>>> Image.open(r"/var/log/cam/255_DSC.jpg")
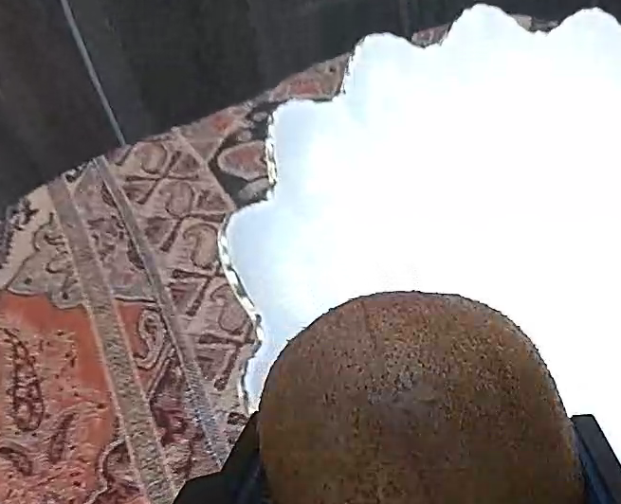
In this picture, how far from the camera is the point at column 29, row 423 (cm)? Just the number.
24.7
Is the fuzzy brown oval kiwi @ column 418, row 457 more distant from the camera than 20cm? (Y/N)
N
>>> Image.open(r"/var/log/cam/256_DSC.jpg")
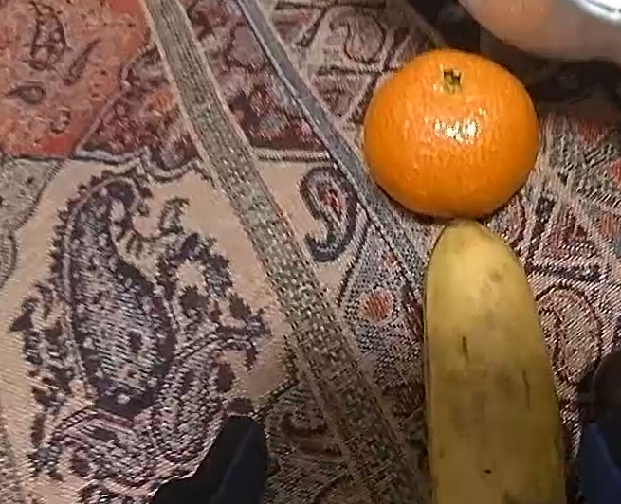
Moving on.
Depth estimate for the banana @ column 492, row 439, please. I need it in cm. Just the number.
11.1
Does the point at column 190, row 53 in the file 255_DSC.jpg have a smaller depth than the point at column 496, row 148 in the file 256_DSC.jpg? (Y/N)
N
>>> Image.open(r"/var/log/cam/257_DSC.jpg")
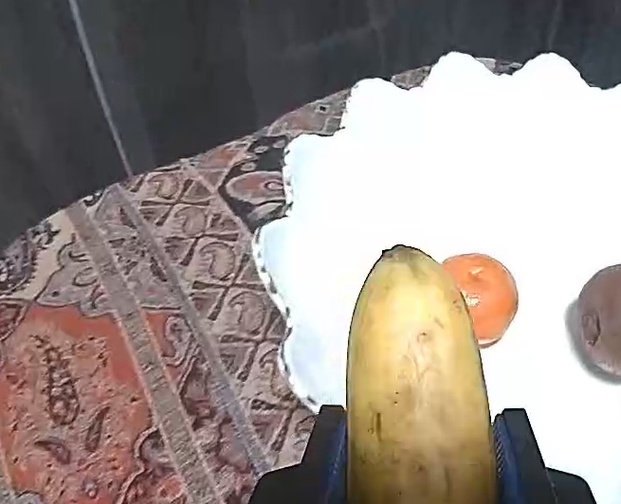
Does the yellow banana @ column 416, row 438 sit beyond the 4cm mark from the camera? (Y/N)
Y
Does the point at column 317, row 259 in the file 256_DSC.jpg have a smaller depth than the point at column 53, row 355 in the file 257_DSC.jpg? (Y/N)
Y
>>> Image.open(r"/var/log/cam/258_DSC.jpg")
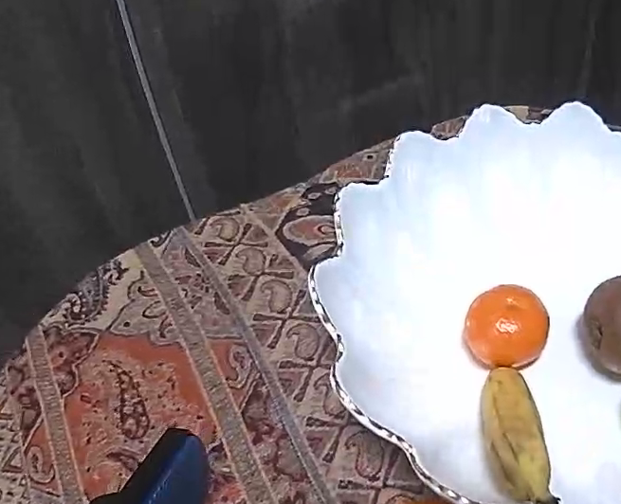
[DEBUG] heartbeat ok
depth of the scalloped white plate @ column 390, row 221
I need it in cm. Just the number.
33.9
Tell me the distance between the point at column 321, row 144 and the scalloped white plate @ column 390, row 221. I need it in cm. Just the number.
18.4
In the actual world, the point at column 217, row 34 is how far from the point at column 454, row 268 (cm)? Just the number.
23.6
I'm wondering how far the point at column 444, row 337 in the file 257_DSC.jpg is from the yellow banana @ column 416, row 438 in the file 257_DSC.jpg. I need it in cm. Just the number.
1.9
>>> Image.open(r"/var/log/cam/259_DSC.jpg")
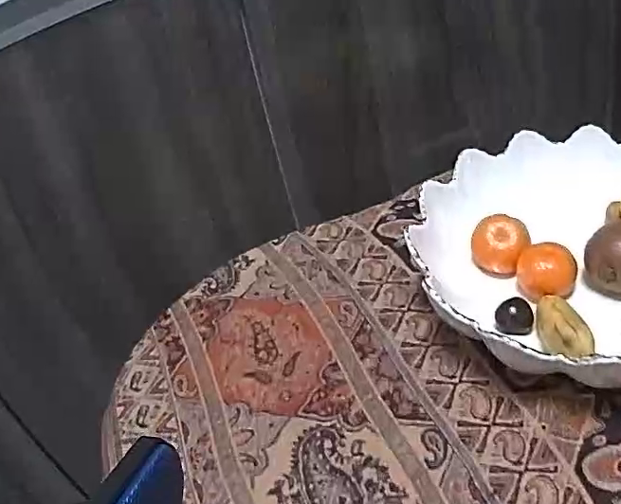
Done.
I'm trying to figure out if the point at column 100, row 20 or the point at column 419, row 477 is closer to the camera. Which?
point at column 419, row 477
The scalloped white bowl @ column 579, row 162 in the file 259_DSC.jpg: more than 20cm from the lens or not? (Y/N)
Y
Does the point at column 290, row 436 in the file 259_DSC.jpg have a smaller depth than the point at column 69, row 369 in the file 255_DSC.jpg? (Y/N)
N
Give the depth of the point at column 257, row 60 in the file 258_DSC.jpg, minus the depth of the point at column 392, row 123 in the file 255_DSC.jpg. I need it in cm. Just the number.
16.2
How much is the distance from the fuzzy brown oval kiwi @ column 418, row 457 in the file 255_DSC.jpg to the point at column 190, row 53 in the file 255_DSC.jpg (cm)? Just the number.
35.0
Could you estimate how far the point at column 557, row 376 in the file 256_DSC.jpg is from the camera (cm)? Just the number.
13.9
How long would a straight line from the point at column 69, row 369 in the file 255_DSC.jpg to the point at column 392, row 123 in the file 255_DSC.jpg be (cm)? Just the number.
19.3
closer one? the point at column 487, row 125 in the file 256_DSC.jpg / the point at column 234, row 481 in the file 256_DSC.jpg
point at column 234, row 481 in the file 256_DSC.jpg
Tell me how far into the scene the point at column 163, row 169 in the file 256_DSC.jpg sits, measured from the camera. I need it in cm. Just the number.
18.7
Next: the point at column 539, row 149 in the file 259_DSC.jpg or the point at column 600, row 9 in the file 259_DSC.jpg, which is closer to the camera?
point at column 539, row 149 in the file 259_DSC.jpg
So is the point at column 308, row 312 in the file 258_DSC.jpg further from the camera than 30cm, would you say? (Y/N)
Y
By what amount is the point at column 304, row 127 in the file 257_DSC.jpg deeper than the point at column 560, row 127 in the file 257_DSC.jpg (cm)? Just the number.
7.6
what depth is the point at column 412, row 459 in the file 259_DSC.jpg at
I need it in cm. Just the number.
34.1
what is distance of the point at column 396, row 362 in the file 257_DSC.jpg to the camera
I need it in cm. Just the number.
10.4
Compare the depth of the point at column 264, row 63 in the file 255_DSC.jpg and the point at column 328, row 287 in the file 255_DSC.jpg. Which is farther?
point at column 264, row 63 in the file 255_DSC.jpg
